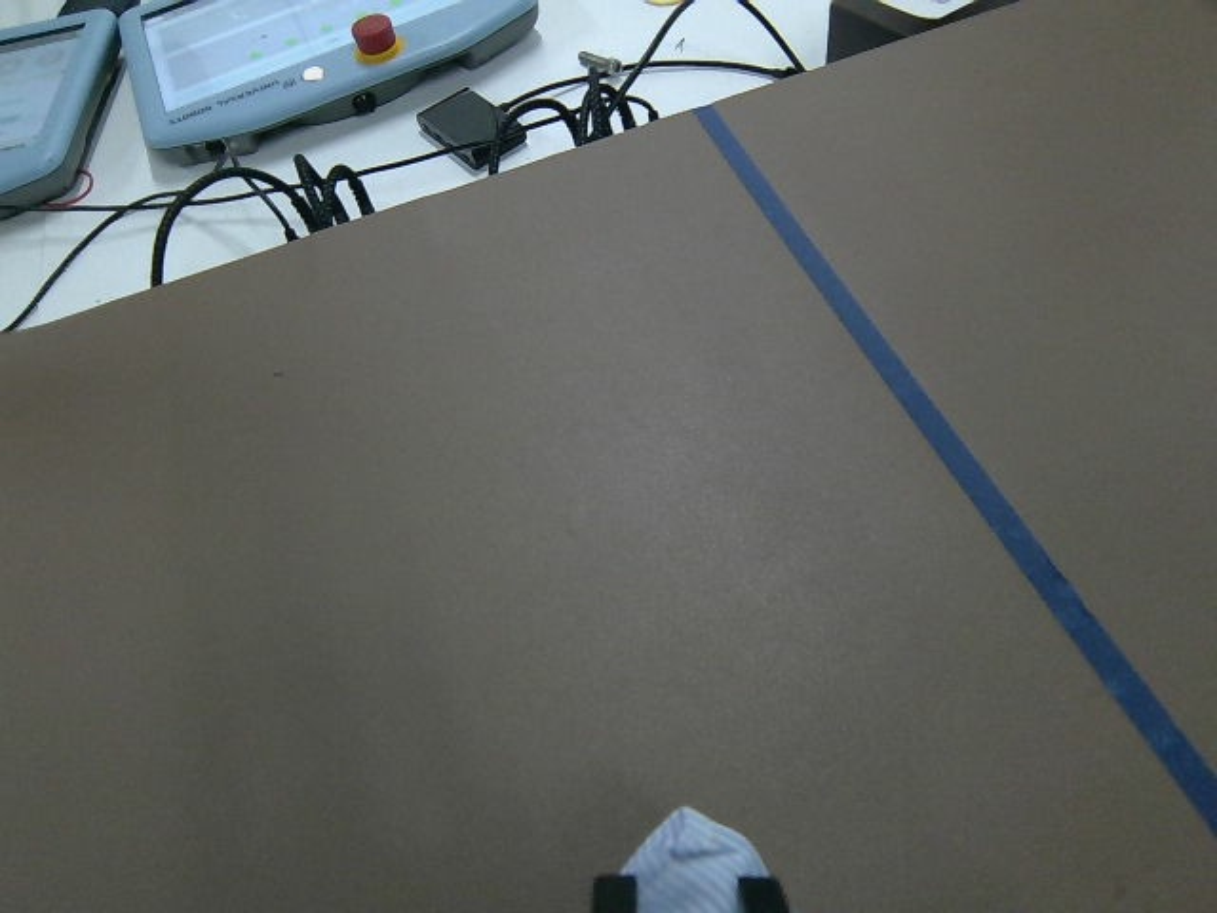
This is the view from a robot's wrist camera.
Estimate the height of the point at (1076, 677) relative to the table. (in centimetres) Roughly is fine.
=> It's 0 cm up.
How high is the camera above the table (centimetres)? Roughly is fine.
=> The camera is at 25 cm.
